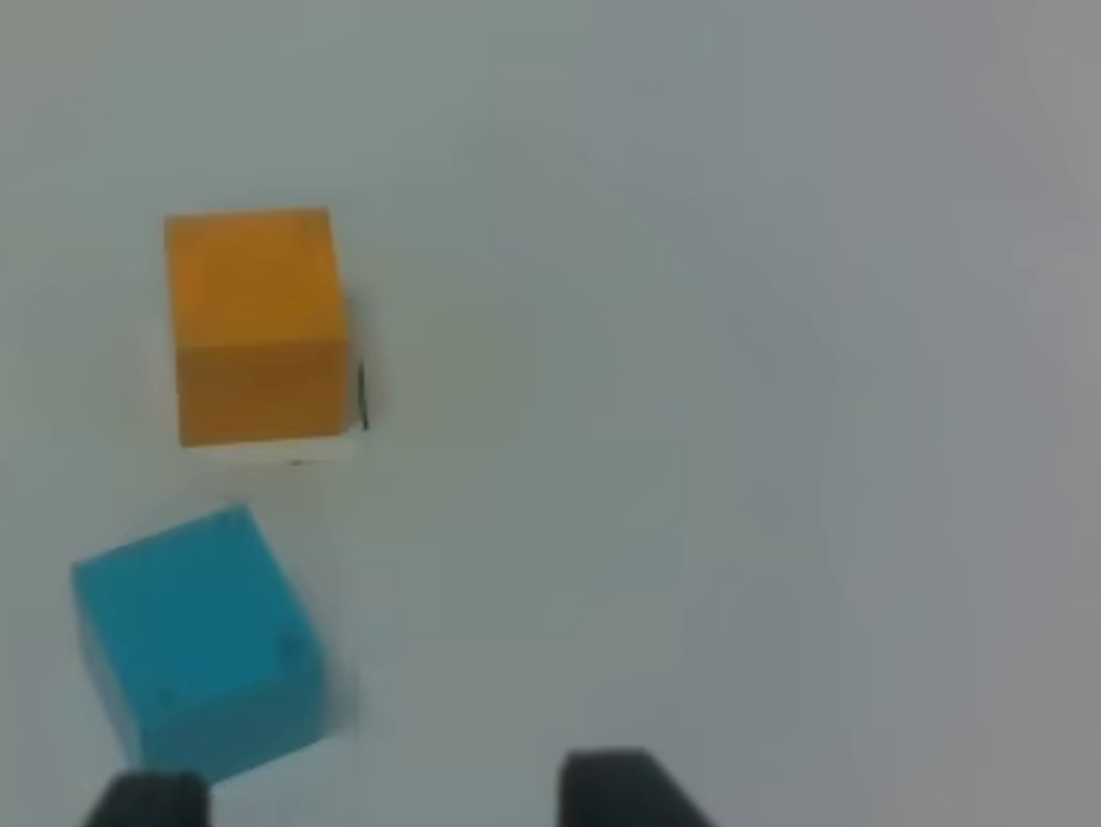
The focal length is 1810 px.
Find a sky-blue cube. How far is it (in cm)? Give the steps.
Location: (198, 634)
Edge pixels: (156, 536), (250, 769)
Size in pixels = √((250 − 156)² + (769 − 536)²) = 251 px
Actual size ≈ 5.4 cm
Depth = focal length × actual size / size in pixels = 1810 × 5.4 / 251 = 38.9 cm
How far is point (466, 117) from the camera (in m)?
0.518
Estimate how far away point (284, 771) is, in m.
0.390
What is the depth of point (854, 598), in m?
0.423
